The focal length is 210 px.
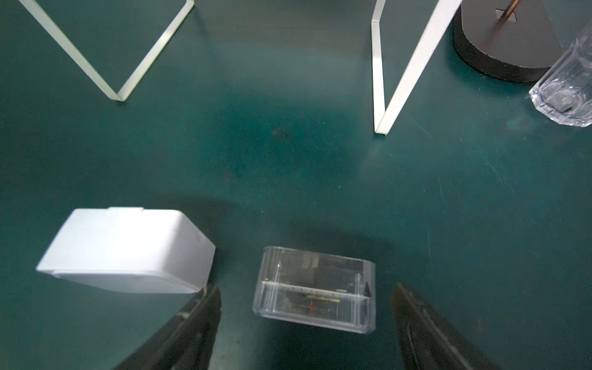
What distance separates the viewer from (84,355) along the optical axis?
135mm

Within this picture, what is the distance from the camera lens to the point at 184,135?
0.710 feet

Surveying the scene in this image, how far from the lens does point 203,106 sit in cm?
23.5

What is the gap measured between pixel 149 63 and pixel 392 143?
0.310 meters

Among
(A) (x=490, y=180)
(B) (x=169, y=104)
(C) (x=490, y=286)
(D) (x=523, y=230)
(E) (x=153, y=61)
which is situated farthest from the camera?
(E) (x=153, y=61)

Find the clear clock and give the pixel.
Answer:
(315,288)

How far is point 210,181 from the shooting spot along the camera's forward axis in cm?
19.3

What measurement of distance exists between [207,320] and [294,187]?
4.95 inches

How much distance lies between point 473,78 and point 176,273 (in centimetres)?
37.5

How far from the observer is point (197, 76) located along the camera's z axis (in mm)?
257

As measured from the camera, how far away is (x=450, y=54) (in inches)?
11.41

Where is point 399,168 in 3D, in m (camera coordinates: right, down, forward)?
(0.099, -0.013, 0.204)

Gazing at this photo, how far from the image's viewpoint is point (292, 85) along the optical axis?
25.4 cm

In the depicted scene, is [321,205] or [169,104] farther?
[169,104]

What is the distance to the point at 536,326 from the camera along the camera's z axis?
0.486ft

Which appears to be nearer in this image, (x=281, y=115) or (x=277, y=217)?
(x=277, y=217)

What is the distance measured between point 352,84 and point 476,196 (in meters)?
0.172

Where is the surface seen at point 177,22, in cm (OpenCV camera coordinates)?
(-18.0, -21.9, 30.4)
